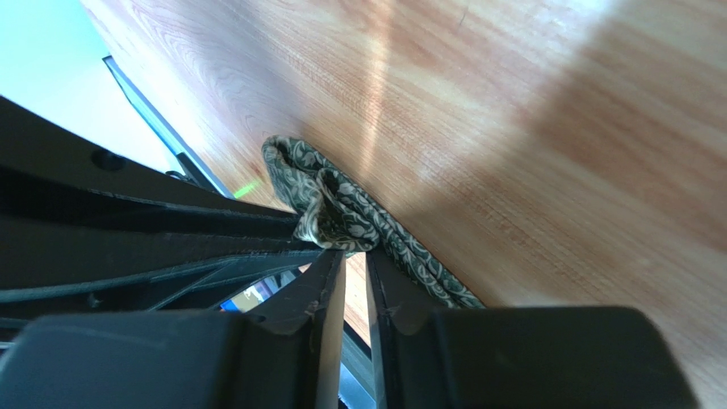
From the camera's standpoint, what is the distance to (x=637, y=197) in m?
0.060

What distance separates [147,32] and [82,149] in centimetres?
17.7

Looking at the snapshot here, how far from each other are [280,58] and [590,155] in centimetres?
10.1

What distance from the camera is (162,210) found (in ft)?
0.408

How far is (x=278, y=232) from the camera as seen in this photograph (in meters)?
0.148

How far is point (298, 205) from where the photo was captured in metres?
0.148

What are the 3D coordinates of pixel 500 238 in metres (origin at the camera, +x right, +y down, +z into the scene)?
(0.036, 0.009, 0.093)

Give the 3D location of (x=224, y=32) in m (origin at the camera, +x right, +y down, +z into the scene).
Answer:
(-0.055, -0.070, 0.149)

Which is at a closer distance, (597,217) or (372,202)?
(597,217)

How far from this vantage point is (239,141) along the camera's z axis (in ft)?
0.748

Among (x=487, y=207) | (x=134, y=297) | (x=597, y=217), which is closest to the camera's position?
(x=597, y=217)

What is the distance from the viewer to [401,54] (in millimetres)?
82

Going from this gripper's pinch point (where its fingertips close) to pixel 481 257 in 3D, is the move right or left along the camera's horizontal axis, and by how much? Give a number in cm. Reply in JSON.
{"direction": "right", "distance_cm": 3.5}

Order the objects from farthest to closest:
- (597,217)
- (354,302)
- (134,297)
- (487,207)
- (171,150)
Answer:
1. (171,150)
2. (354,302)
3. (134,297)
4. (487,207)
5. (597,217)

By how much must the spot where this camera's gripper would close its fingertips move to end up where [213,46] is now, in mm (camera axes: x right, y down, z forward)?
(-67, -90, 19)

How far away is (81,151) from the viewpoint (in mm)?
110

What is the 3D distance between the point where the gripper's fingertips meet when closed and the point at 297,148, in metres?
0.046

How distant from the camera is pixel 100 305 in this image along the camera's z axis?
4.18 inches

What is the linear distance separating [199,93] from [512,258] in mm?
220

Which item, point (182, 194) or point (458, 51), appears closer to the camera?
point (458, 51)

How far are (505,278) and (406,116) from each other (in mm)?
52

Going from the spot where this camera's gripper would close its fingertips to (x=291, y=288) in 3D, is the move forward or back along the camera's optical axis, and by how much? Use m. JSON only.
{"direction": "back", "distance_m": 0.057}

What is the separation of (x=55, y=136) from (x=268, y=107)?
76mm

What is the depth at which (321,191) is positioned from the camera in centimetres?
13.9

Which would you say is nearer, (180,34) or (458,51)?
(458,51)

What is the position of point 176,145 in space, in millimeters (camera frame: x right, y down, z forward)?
(-226, -72, 452)

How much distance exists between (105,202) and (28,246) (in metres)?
0.026
